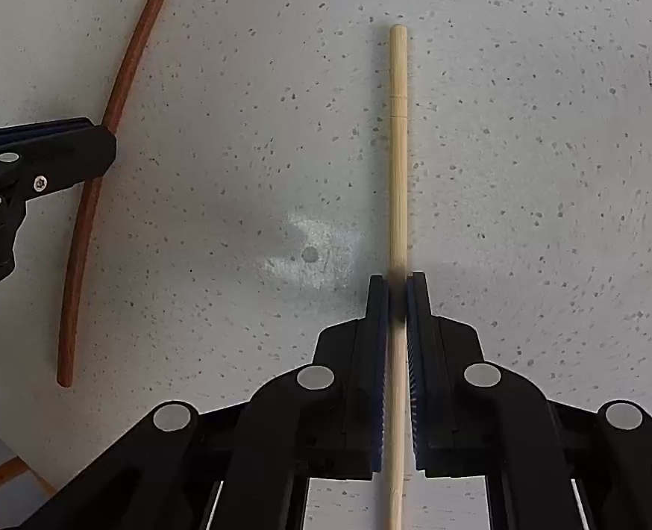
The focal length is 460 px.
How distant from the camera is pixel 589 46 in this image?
105mm

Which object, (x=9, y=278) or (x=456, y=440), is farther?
(x=9, y=278)

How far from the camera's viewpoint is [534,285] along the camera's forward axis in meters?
0.12

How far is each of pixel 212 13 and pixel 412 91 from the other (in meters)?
0.08

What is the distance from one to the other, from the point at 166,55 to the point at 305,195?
2.96 inches

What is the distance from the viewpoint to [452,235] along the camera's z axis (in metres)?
0.13

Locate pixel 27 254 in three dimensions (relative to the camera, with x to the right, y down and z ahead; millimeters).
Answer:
(-144, 3, 187)

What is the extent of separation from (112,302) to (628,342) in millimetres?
183

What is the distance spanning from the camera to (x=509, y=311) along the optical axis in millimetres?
125

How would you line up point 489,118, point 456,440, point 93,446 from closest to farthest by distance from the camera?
1. point 456,440
2. point 489,118
3. point 93,446

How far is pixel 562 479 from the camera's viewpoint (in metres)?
0.05

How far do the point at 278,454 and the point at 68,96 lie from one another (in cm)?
17.4

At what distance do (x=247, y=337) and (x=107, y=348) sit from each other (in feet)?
0.23

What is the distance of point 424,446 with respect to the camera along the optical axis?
70 mm

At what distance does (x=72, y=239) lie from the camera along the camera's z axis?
0.17m

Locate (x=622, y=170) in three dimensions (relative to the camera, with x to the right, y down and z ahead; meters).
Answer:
(0.084, -0.024, 0.108)

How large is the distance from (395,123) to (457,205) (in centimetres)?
3.0

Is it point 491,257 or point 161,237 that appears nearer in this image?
point 491,257

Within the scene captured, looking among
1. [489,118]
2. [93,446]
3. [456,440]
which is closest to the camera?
[456,440]

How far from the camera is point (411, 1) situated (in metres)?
0.12

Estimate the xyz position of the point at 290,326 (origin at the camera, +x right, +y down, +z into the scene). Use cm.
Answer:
(-1.2, 2.0, 14.7)

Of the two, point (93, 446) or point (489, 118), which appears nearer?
point (489, 118)

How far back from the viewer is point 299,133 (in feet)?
0.45
